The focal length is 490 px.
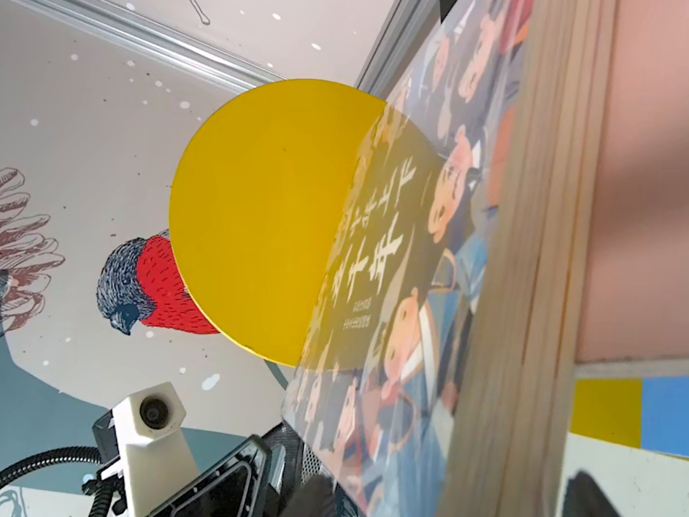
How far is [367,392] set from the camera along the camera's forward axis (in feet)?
0.507

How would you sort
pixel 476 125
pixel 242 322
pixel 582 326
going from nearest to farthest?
pixel 582 326 → pixel 476 125 → pixel 242 322

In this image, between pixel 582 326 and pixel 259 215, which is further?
pixel 259 215

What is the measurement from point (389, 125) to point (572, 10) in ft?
0.489

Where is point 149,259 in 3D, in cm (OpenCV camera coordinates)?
(-25.5, -0.3, 74.9)

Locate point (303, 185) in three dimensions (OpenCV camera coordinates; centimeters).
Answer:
(-2.6, -5.1, 36.7)

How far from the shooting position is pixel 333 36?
659 millimetres

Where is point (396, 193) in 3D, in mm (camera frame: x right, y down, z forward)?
(22, -24, 194)

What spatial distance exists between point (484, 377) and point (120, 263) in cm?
71.7

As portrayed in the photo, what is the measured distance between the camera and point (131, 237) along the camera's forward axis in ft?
2.454

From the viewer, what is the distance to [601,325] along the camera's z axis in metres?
0.098

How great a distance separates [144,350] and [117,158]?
0.250 metres

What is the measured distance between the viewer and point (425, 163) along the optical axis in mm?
167

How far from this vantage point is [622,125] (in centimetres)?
10.4

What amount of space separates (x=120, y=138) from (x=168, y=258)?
17.2 cm

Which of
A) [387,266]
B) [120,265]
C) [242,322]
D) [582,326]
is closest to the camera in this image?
[582,326]

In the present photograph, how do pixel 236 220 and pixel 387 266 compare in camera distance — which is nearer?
pixel 387 266

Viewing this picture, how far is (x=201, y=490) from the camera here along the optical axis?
0.311m

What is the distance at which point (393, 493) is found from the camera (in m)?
0.113

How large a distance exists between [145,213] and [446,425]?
72.2 cm

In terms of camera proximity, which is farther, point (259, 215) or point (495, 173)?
point (259, 215)

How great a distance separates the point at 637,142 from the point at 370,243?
0.431 feet

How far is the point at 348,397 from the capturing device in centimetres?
17.4
